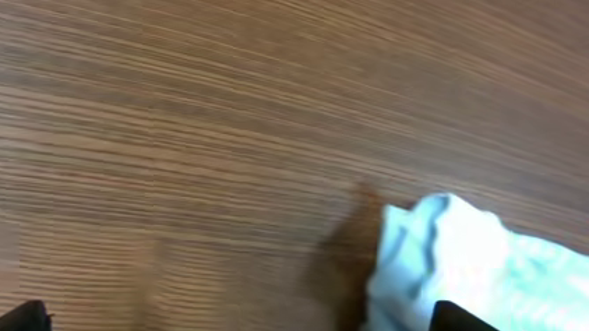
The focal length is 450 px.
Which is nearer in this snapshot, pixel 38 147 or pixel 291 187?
pixel 38 147

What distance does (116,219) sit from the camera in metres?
0.158

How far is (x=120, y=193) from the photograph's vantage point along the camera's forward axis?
15.9 centimetres

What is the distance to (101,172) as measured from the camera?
6.16 inches

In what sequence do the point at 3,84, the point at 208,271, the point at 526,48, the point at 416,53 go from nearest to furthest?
1. the point at 3,84
2. the point at 208,271
3. the point at 416,53
4. the point at 526,48

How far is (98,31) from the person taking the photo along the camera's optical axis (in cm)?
16.0

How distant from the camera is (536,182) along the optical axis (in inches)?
10.11

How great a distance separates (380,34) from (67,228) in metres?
0.160

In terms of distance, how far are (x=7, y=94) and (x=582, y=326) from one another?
279 mm

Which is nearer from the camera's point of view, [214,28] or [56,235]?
[56,235]

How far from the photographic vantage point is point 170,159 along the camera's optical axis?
0.168 metres

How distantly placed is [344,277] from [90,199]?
10.9cm

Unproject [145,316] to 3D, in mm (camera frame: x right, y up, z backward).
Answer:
(-54, -55, -160)

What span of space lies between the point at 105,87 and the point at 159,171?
0.120 feet

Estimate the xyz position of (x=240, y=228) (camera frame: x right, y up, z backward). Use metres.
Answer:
(-0.022, -0.025, -0.179)

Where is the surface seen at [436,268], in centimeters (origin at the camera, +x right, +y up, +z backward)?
(5.8, -4.3, -19.7)

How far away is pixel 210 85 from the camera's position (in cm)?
17.8

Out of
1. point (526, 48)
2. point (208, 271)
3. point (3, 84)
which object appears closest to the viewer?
point (3, 84)

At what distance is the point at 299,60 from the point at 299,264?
87 mm

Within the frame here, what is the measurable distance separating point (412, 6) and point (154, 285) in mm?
176

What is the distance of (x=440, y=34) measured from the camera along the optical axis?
0.771 ft

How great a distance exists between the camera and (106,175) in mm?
157

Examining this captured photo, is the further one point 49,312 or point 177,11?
point 177,11
